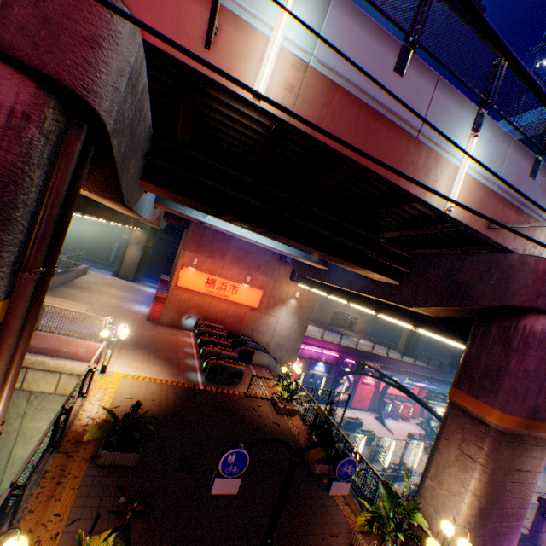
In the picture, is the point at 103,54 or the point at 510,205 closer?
the point at 103,54

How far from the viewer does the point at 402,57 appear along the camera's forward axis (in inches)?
218

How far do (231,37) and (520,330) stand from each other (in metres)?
9.49

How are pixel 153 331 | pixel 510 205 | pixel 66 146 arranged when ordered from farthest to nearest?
pixel 153 331
pixel 510 205
pixel 66 146

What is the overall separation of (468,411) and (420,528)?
342 centimetres

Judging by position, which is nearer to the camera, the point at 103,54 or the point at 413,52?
the point at 103,54

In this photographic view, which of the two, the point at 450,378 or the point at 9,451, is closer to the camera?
the point at 9,451

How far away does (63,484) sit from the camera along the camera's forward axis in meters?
6.57

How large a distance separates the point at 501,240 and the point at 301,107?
6.44m

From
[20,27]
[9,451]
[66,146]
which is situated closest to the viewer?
[20,27]

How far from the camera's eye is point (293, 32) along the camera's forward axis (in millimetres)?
4785

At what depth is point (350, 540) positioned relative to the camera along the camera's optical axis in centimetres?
771

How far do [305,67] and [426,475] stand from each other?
444 inches

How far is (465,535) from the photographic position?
731cm

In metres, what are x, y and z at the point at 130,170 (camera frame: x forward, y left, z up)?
(5.86, 3.06, 2.20)

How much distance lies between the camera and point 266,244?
14422mm

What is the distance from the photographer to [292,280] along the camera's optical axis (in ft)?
75.0

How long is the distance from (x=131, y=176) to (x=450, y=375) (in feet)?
151

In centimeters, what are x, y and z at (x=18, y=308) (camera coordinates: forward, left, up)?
(377, 352, -49)

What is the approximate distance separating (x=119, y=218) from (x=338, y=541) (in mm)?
15248

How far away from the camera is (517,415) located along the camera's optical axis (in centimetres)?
729

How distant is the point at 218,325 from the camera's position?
2127 centimetres

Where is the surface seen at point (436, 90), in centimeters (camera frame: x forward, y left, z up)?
(596, -357, 400)
